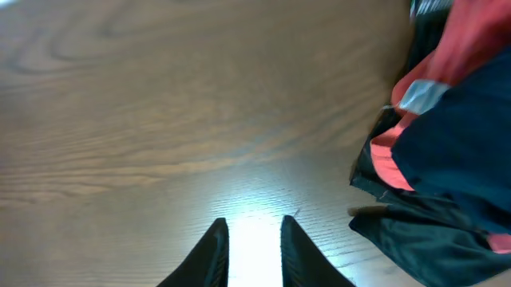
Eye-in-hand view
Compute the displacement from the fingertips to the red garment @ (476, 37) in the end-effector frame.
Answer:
188 mm right, 62 mm up, 165 mm forward
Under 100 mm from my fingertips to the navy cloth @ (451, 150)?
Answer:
no
